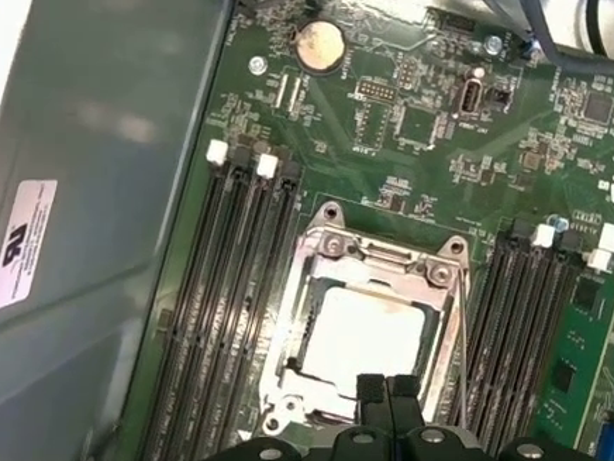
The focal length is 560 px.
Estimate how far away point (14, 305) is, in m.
0.131
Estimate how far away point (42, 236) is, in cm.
13.5
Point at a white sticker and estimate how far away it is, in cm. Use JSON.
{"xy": [33, 244], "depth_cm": 13.2}
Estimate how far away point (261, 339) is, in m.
0.236
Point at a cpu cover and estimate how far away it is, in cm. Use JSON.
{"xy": [452, 312], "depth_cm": 23.8}
